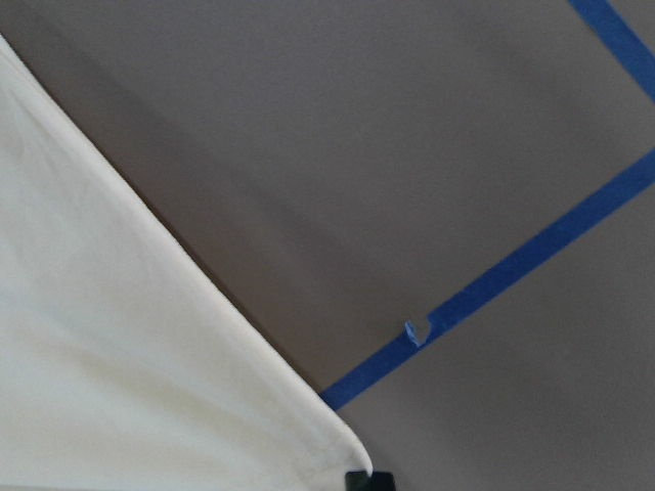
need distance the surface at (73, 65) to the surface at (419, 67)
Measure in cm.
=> About 15.5 centimetres
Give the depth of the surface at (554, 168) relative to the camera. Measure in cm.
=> About 18.0 centimetres
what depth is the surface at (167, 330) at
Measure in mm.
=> About 206 millimetres
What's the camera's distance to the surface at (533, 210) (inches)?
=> About 7.2 inches
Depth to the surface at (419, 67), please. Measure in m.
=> About 0.187 metres
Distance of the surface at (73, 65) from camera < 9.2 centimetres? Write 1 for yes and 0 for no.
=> 0
